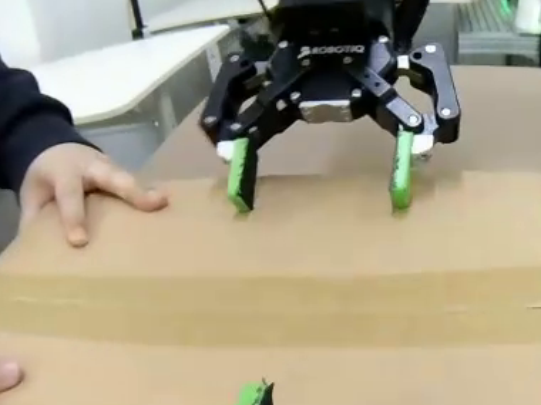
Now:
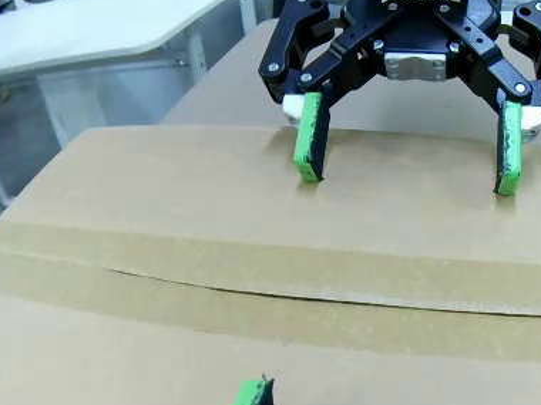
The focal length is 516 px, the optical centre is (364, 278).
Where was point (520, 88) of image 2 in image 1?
[412, 120]
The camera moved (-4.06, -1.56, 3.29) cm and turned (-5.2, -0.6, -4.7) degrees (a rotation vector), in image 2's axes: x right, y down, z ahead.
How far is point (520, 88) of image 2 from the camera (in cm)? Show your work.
In image 1: (412, 120)
Lens distortion: too large to triangulate
Depth by eye ≈ 22.6 cm
